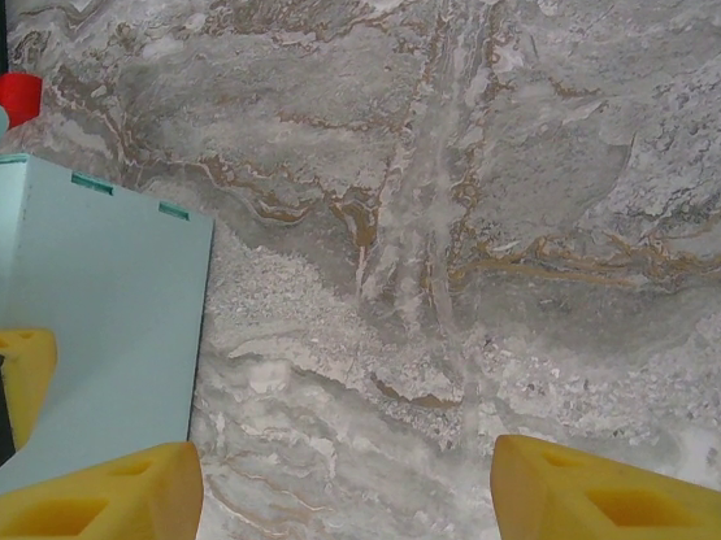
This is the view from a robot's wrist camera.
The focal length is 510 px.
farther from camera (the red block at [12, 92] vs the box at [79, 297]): The red block
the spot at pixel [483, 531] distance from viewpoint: 18.7 cm
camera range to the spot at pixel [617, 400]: 17.5 cm
